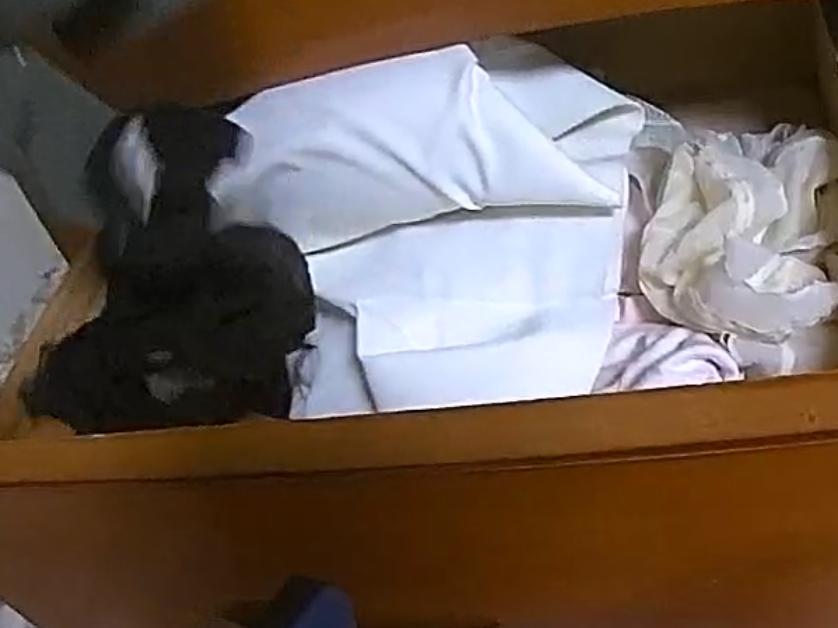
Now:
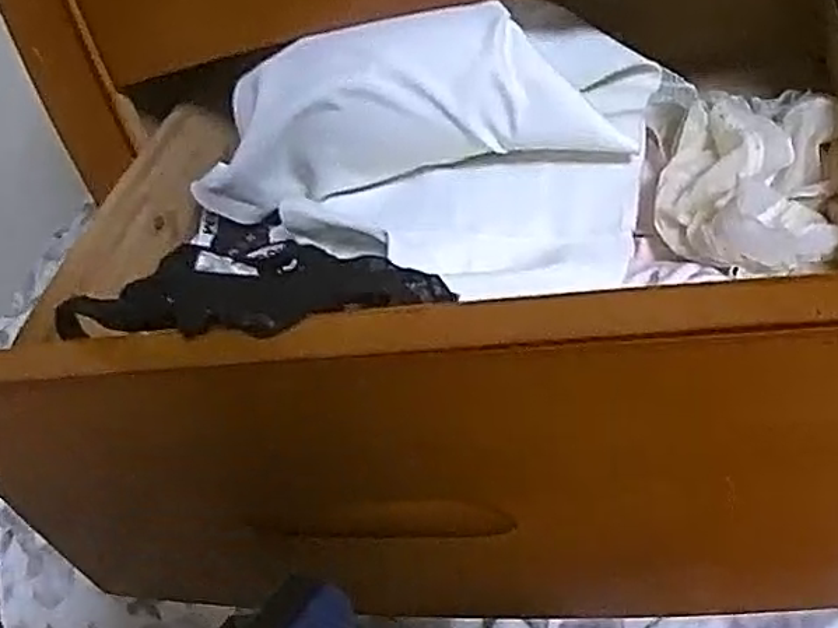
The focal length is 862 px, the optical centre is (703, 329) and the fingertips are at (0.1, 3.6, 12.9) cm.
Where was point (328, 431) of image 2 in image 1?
[301, 539]
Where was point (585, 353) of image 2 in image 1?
[570, 468]
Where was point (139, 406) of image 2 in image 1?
[109, 510]
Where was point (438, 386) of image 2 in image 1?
[419, 497]
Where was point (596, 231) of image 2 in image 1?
[577, 294]
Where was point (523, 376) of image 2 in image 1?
[507, 489]
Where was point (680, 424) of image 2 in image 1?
[669, 534]
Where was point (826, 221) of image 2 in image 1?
[823, 278]
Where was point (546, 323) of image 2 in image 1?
[527, 435]
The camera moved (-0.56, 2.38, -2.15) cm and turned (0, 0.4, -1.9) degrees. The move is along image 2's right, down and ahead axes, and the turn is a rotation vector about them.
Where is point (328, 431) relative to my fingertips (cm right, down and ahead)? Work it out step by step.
In image 1: (301, 539)
Lens distortion: too large to triangulate
Estimated depth ≈ 22.6 cm
Right of the camera ≈ -10.6 cm
Down from the camera ≈ 2.9 cm
Offset = (right, down, depth) − fingertips = (-10.6, 2.9, 22.6) − (0.1, 3.6, 12.9) = (-10.7, -0.7, 9.7) cm
Between the fingers? no
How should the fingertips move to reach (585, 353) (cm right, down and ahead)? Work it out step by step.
In image 1: (570, 468)
Lens distortion: small
Without the rotation = (570, 468) rotated by (0, -0.4, 1.9) degrees = (559, 464)
Parallax in y = 464 − 353 = 111 px
Pixels from centre = 464 − 329 = 135 px
Depth = (focal length × move down − pixels from centre × move ahead) ÷ parallax = (862 × 2.38 − 135 × (-2.15)) ÷ 111 = (2051.56 − (-290.25)) ÷ 111 = 2341.81 ÷ 111 = 21.1 cm
Right of the camera = (x − centre x) × depth ÷ focal length = (585 − 703) × 21.1 ÷ 862 = -2.9 cm
Down from the camera = (y − centre y) × depth ÷ focal length = (353 − 329) × 21.1 ÷ 862 = 0.6 cm
Offset = (right, down, depth) − fingertips = (-2.9, 0.6, 21.1) − (0.1, 3.6, 12.9) = (-3.0, -3.0, 8.2) cm
Between the fingers? no
